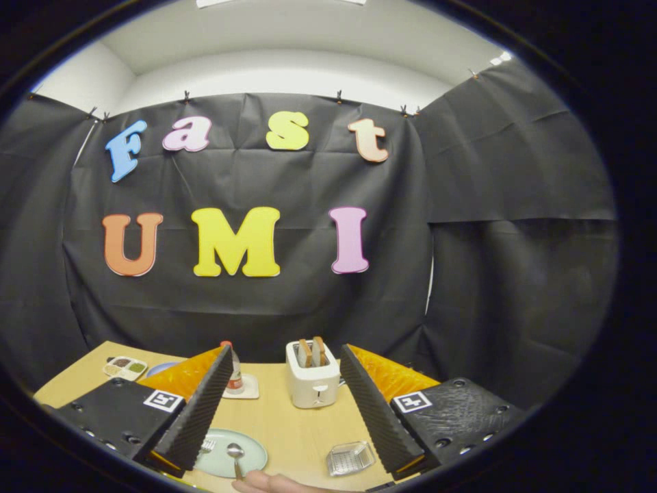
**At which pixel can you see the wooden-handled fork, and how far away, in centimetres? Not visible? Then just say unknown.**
unknown

